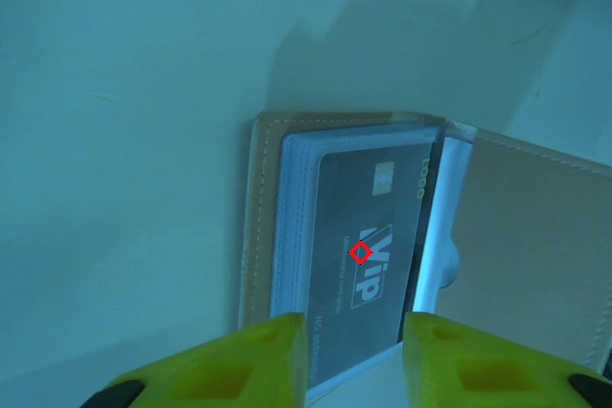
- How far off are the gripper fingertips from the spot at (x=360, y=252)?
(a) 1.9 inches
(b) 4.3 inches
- (a) 1.9 inches
